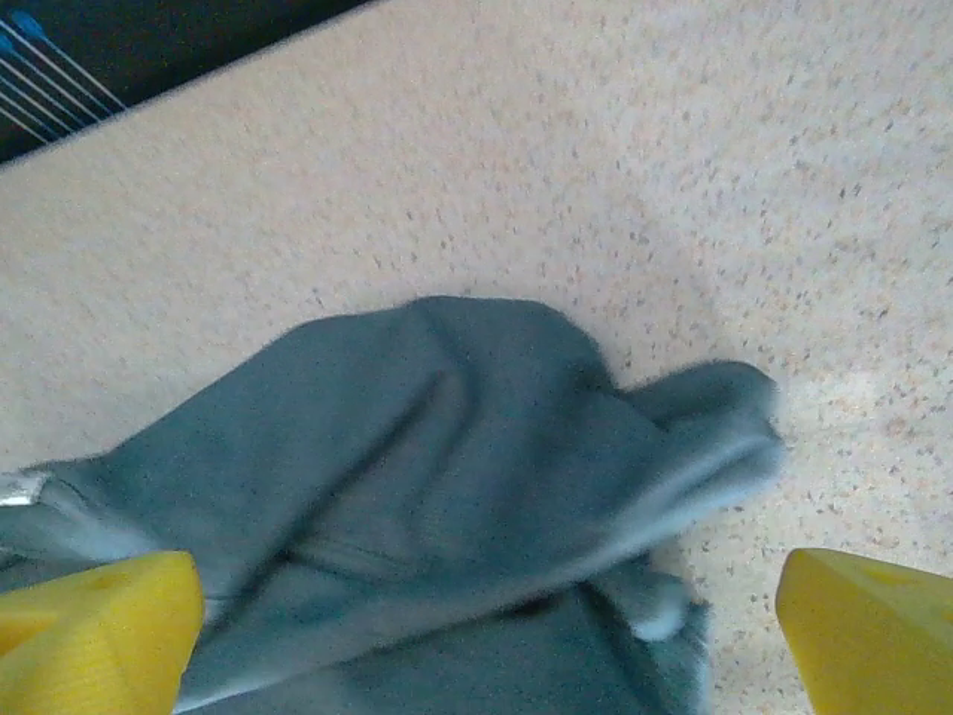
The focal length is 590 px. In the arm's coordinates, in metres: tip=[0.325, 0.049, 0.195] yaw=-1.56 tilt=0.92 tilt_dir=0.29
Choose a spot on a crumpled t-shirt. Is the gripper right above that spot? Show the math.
Crumpled t-shirt: at (432, 477)
Going straight down, the gripper lands at: (628, 600)
Error right in the picture ≈ -0.086 m
Error up in the picture ≈ 0.057 m
Picture right, in the arm's axes = (cos(yaw), sin(yaw)) = (cos(-1.56), sin(-1.56)) = (0.011, -1.000)
Picture up, in the arm's axes = (-sin(yaw), cos(yaw)) = (1.000, 0.011)
Move = error right × picture right + error up × picture up = -0.086 × (0.011, -1.000) + 0.057 × (1.000, 0.011) = (0.056, 0.087) m
Target = tip + move = (0.325, 0.049) + (0.056, 0.087) = (0.381, 0.136) m
Length of the move = √(0.056² + 0.087²) = 0.103 m
Lined up (within 0.02 m)? 0.103 ≥ 0.02, so no
